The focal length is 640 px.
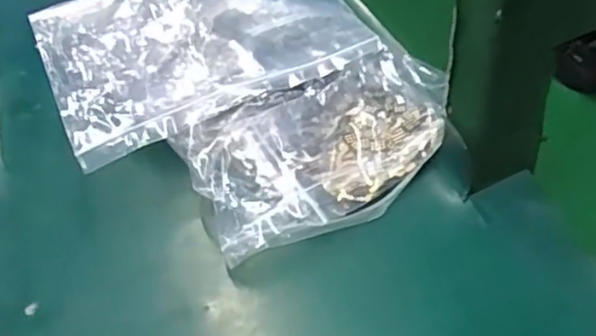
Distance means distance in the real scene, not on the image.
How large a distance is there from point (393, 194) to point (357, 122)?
0.065 meters

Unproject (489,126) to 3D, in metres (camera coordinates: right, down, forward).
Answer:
(0.112, -0.024, 0.375)

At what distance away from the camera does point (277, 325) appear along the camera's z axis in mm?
356

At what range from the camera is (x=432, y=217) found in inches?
15.81

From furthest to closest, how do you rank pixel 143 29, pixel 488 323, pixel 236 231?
pixel 143 29, pixel 236 231, pixel 488 323

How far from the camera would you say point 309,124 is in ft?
1.470

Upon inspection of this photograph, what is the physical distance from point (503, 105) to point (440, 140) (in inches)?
2.90

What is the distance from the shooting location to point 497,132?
377 mm

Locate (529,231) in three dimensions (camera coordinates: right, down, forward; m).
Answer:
(0.142, 0.039, 0.393)

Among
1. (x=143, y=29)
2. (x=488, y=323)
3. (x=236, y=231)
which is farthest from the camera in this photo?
(x=143, y=29)

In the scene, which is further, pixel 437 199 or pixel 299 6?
pixel 299 6

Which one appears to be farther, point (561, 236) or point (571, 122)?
point (571, 122)

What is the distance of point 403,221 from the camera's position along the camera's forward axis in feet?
1.316

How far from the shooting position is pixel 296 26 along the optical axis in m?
0.485

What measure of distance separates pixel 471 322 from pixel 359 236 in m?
0.083

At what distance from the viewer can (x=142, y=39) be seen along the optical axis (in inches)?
18.22

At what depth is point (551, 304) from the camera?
35.7 centimetres

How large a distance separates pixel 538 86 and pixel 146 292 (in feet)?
0.870

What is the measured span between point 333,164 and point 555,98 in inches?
7.52

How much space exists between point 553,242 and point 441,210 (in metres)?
0.069

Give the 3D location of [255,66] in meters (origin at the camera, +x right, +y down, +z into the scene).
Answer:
(-0.030, -0.072, 0.451)

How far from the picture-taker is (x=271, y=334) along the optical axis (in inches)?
13.88
